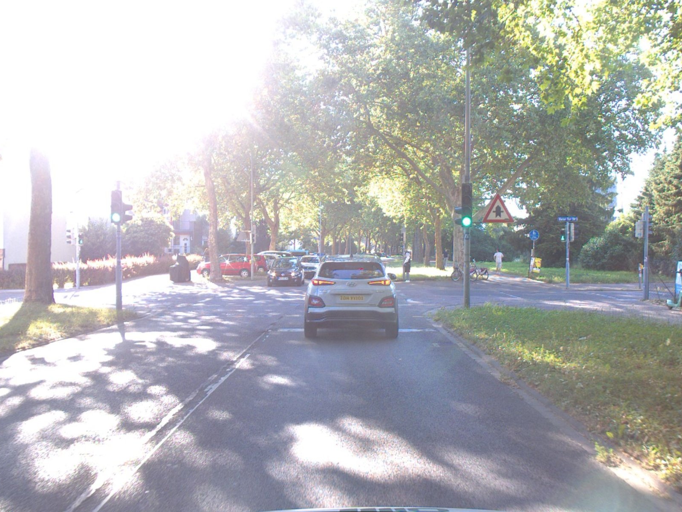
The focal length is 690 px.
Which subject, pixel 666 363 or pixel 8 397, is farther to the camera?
pixel 666 363

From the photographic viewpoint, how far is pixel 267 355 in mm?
10822

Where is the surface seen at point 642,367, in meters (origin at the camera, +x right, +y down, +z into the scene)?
(3.61, 1.26, 8.16)

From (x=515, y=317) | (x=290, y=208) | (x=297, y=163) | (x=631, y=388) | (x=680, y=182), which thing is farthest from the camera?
(x=290, y=208)

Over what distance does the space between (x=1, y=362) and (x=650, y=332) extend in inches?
397

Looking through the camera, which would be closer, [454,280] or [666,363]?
[666,363]

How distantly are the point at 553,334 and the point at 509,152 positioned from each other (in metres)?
27.8

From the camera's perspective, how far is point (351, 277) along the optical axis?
12510mm

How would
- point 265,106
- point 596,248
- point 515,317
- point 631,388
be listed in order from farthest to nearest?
1. point 596,248
2. point 265,106
3. point 515,317
4. point 631,388

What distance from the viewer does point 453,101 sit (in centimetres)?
3146

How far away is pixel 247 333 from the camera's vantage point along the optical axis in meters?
14.0

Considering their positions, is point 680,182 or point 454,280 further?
point 680,182

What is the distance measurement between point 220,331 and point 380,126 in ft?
84.2

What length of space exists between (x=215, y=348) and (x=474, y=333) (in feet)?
15.5

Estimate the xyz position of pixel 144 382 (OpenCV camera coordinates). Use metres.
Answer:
(-2.43, 1.49, 8.58)

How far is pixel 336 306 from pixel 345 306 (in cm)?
17

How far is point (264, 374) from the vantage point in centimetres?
903

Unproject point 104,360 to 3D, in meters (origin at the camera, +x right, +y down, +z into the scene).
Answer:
(-3.56, 1.51, 10.48)

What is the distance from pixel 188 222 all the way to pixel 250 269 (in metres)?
34.8

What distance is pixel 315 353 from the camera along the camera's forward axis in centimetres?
1114

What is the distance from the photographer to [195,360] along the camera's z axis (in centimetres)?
1036

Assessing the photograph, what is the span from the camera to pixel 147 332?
569 inches

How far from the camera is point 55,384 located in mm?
8386
